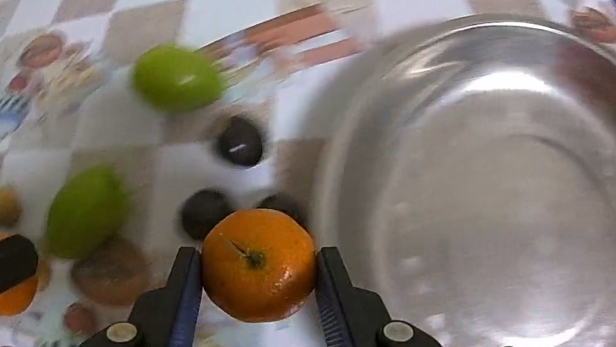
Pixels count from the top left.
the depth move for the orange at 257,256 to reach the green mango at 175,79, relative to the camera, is farther
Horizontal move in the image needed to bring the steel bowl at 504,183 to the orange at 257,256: left.
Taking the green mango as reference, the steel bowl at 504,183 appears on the right side in the photo.
